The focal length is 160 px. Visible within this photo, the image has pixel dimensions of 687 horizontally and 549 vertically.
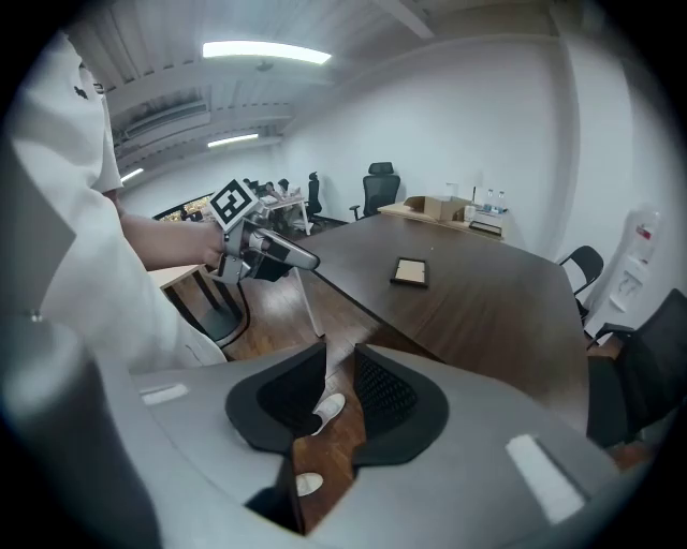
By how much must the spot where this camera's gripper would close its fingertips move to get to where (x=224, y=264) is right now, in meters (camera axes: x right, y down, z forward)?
(-0.177, -0.066, 0.111)

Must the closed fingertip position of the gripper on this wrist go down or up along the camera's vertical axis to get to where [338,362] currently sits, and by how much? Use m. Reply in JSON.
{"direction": "down", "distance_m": 0.450}

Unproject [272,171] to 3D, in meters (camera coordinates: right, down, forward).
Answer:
(-1.914, -2.696, 3.686)

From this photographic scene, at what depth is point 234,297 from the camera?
1.434 m

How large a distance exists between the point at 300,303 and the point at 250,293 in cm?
59.4

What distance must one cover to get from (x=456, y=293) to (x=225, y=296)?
4.525ft

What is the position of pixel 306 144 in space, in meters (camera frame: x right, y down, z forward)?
(-0.733, -2.486, 2.617)

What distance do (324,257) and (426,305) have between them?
377 mm

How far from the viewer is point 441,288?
0.389 metres

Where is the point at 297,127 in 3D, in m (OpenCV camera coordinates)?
(-0.944, -2.960, 2.574)

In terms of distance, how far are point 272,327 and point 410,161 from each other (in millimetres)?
2065

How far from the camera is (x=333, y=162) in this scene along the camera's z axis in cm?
235.9

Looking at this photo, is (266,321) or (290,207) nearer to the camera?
(266,321)

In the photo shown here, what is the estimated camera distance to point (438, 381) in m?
0.060

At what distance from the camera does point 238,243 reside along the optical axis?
0.203m

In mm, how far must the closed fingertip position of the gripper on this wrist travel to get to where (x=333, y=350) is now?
896

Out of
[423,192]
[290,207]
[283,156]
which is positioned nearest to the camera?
[423,192]

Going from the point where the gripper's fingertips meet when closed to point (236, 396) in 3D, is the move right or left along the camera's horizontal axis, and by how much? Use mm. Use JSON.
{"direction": "left", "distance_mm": 34}

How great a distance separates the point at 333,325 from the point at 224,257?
929 mm

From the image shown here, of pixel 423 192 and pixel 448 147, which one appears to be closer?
pixel 448 147

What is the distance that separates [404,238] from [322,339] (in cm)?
75.5

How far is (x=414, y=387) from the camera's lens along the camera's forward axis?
0.058 meters

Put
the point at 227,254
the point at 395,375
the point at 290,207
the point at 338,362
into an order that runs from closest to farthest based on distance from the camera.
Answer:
1. the point at 395,375
2. the point at 227,254
3. the point at 338,362
4. the point at 290,207

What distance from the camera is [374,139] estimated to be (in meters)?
1.666

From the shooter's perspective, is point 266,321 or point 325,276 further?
point 266,321

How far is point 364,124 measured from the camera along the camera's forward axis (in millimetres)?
1642

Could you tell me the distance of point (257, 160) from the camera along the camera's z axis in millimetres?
3338
